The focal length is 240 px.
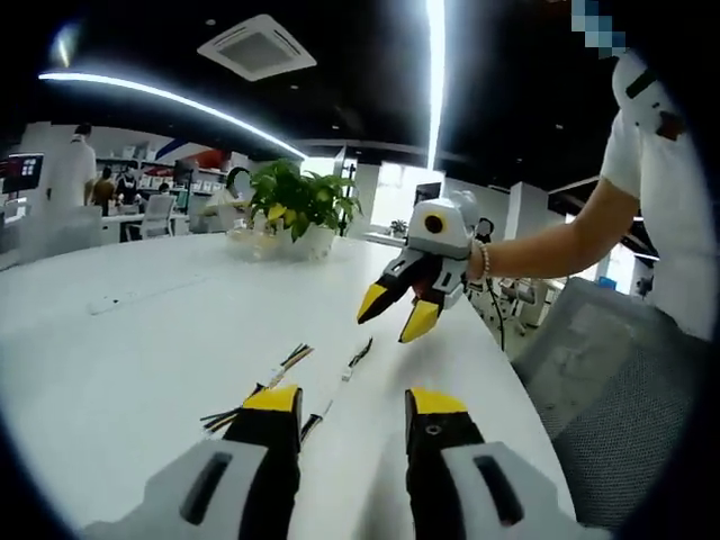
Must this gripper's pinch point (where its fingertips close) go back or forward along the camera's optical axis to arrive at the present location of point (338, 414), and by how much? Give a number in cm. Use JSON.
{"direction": "forward", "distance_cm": 5.1}

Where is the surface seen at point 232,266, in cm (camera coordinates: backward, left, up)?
(-55.0, 31.7, 3.6)

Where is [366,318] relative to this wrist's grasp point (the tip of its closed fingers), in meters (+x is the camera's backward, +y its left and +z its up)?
(-0.119, -0.013, 0.010)

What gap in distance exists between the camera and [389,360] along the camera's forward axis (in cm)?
27.3

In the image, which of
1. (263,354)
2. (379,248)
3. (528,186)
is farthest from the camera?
(528,186)

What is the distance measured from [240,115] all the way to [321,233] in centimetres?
477.4

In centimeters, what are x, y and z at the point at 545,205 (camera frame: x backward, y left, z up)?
(-375.4, -410.7, 163.0)

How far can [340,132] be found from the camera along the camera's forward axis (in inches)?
172.93

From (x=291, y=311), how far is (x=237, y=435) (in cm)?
30.7

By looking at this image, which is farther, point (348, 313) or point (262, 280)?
point (262, 280)

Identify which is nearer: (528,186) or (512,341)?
(512,341)

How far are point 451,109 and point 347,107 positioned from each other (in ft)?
5.75

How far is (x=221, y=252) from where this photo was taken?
68.4 centimetres

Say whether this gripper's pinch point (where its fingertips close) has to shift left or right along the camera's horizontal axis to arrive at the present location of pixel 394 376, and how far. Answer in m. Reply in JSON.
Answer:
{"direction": "right", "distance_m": 0.044}

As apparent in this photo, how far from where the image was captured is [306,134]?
465.5 cm

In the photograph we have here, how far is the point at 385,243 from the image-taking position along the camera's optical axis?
11.239 ft

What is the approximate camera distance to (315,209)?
0.69 meters

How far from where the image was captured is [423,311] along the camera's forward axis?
0.731 feet

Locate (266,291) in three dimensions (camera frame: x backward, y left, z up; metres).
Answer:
(-0.421, 0.168, -0.022)

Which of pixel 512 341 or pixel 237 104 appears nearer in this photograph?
pixel 512 341

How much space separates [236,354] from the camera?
22.1 centimetres

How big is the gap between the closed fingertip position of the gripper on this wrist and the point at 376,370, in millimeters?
135

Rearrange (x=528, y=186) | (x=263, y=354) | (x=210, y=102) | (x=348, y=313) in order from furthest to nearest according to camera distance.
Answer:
1. (x=528, y=186)
2. (x=210, y=102)
3. (x=348, y=313)
4. (x=263, y=354)

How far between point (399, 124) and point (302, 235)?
4092 millimetres

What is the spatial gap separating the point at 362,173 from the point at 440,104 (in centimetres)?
341.4

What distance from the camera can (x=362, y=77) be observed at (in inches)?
89.81

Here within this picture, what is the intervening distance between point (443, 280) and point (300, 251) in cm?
54.2
